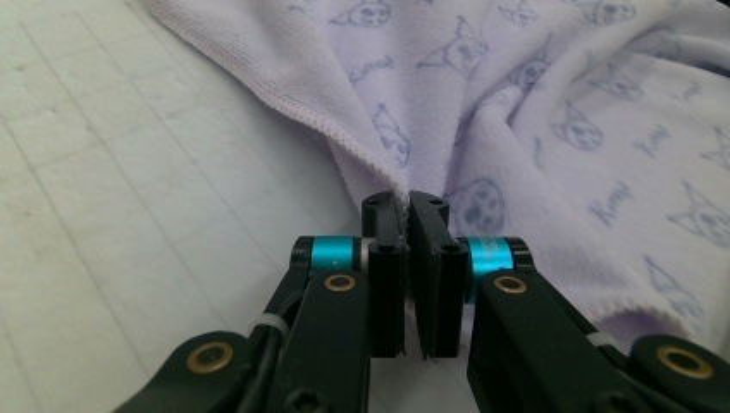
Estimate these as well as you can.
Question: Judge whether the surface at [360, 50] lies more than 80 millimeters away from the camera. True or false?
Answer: True

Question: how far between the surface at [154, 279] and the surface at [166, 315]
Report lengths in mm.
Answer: Roughly 11 millimeters

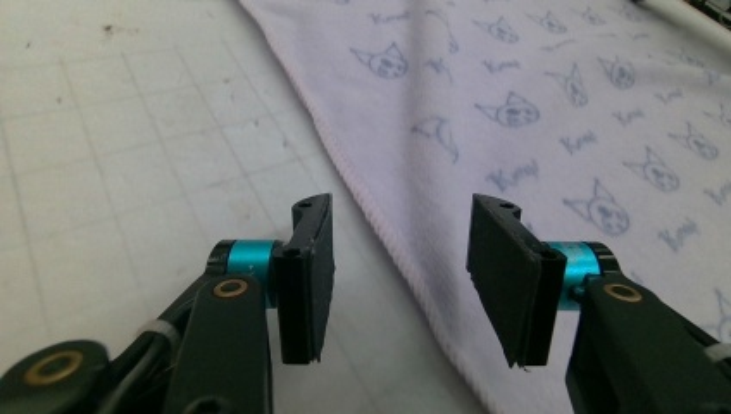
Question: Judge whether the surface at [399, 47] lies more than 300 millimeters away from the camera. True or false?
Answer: False

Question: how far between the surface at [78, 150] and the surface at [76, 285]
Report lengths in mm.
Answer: Roughly 46 millimeters

